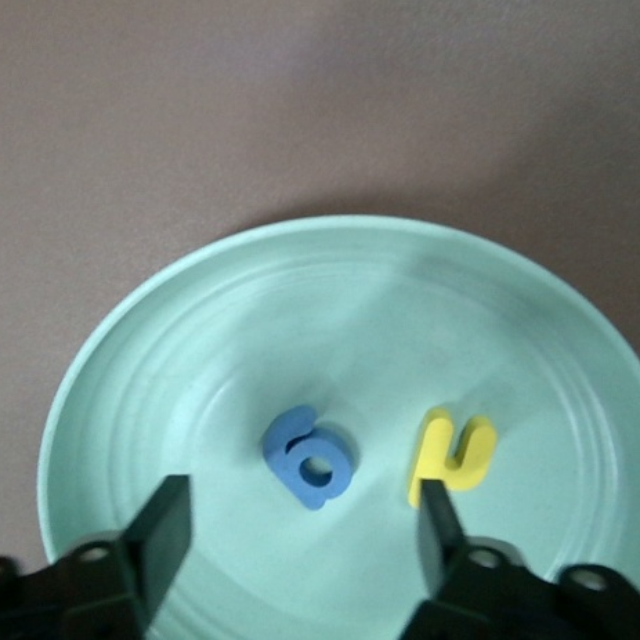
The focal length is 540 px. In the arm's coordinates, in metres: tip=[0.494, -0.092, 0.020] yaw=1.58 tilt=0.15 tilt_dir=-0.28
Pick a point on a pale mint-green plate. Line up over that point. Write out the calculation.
Pale mint-green plate: at (376, 321)
Spot straight below the gripper: (309, 490)
Gap right in the image ≈ 0.023 m
Gap up in the image ≈ 0.056 m
Image right, in the arm's axes = (cos(yaw), sin(yaw)) = (cos(1.58), sin(1.58)) = (-0.009, 1.000)
Image up, in the arm's axes = (-sin(yaw), cos(yaw)) = (-1.000, -0.009)
Move = gap right × image right + gap up × image up = 0.023 × (-0.009, 1.000) + 0.056 × (-1.000, -0.009) = (-0.056, 0.022) m
Target = tip + move = (0.494, -0.092) + (-0.056, 0.022) = (0.438, -0.070) m
Length of the move = √((-0.056)² + 0.022²) = 0.060 m
Already lined up (within 0.02 m)? 0.060 ≥ 0.02, so no
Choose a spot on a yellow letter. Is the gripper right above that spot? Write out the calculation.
Yellow letter: at (462, 473)
Spot straight below the gripper: (309, 490)
Gap right in the image ≈ 0.050 m
Gap up in the image ≈ 0.007 m
Image right, in the arm's axes = (cos(yaw), sin(yaw)) = (cos(1.58), sin(1.58)) = (-0.009, 1.000)
Image up, in the arm's axes = (-sin(yaw), cos(yaw)) = (-1.000, -0.009)
Move = gap right × image right + gap up × image up = 0.050 × (-0.009, 1.000) + 0.007 × (-1.000, -0.009) = (-0.007, 0.050) m
Target = tip + move = (0.494, -0.092) + (-0.007, 0.050) = (0.487, -0.042) m
Length of the move = √((-0.007)² + 0.050²) = 0.050 m
Lined up (within 0.02 m)? 0.050 ≥ 0.02, so no
